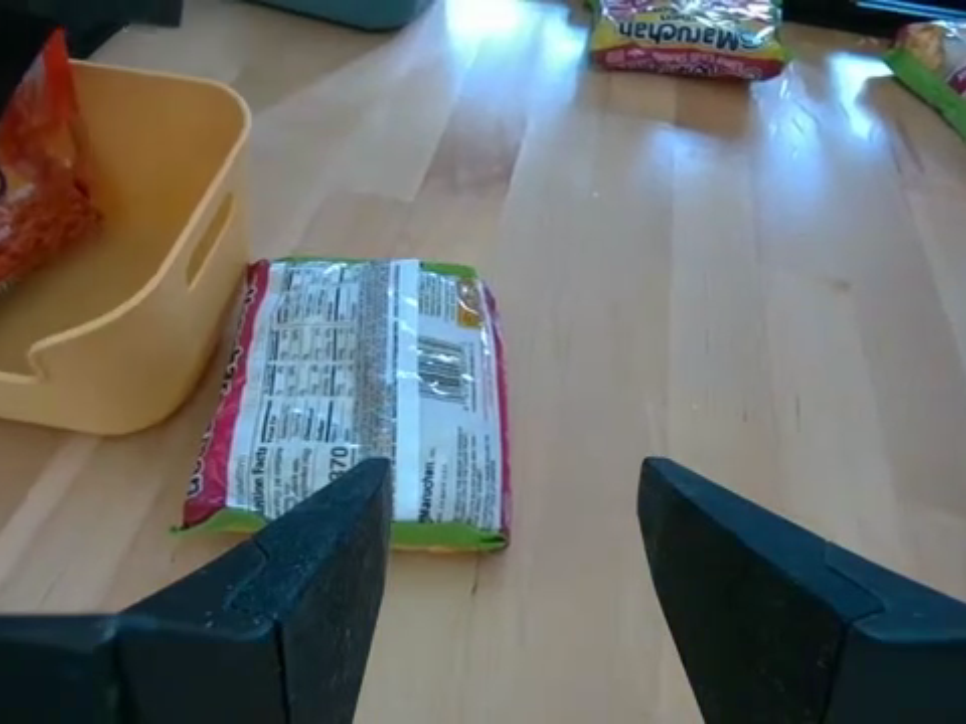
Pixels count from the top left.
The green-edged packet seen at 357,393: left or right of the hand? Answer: Should be left.
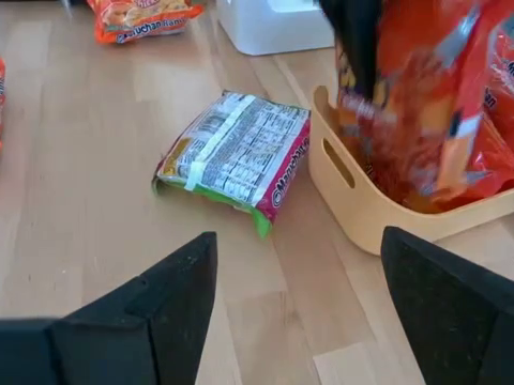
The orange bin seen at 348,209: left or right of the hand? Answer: Should be right.
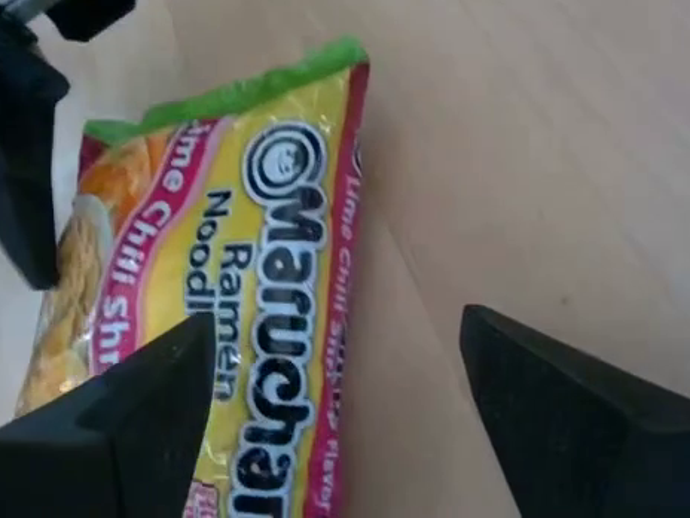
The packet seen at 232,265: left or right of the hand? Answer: Should be left.
